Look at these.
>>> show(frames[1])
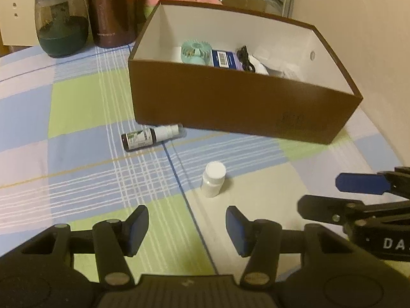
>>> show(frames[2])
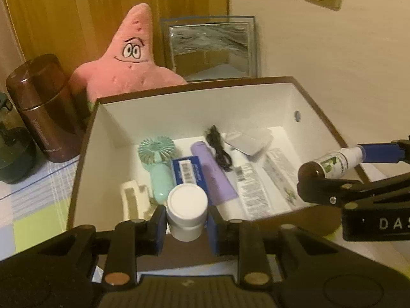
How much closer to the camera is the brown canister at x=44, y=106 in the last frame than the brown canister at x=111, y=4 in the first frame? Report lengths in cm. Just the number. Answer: 5.9
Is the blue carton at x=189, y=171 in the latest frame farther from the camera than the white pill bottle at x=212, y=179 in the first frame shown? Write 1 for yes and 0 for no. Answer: 1
